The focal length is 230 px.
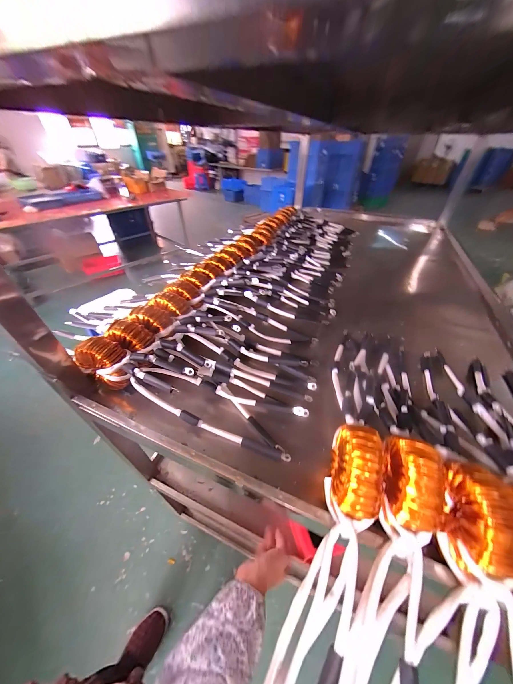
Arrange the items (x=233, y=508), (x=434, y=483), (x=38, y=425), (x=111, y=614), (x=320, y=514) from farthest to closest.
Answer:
(x=38, y=425), (x=111, y=614), (x=233, y=508), (x=320, y=514), (x=434, y=483)

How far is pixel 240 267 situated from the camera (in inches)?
25.70

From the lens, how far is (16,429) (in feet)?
5.825

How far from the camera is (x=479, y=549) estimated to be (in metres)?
0.197

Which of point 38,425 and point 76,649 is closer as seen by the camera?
point 76,649

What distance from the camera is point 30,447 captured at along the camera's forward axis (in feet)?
5.758

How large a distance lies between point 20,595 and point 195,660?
1.166 m

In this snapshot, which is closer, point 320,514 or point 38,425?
point 320,514

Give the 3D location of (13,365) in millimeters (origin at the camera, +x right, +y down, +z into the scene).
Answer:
(-2091, 205, 1958)

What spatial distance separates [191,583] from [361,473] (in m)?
1.088

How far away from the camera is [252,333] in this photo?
0.497 meters

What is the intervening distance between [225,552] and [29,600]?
72.5cm

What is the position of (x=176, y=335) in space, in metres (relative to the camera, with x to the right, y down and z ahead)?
(-0.159, -0.012, 0.451)

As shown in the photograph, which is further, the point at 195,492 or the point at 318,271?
the point at 318,271

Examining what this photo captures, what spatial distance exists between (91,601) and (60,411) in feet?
5.138

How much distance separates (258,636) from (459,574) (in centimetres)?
27.6

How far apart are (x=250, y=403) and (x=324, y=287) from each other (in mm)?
478

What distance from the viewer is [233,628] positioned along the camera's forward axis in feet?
0.964

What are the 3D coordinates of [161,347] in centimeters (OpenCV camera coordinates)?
(-17.0, 0.9, 40.8)

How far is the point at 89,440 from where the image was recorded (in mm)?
1917

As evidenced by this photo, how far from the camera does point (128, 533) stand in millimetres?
988

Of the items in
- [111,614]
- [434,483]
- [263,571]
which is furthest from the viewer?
[111,614]

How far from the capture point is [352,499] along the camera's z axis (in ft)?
0.743
